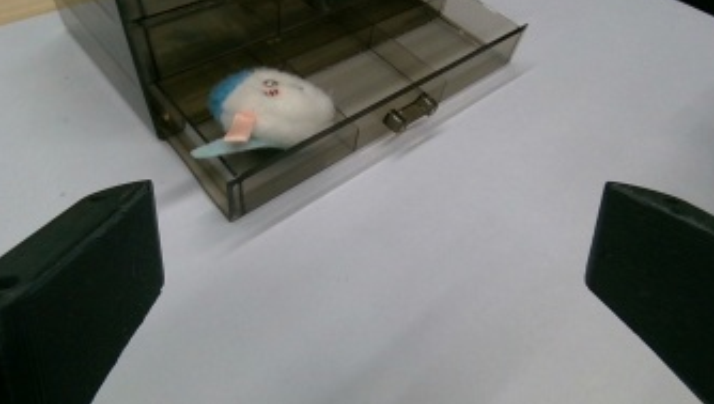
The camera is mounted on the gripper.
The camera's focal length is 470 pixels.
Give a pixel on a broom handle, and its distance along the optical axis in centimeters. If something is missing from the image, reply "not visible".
not visible
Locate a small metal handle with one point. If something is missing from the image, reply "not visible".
(411, 110)
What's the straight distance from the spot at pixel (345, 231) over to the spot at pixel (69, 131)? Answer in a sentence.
Going straight from the spot at pixel (345, 231) to the spot at pixel (69, 131) covers 16.0 centimeters.
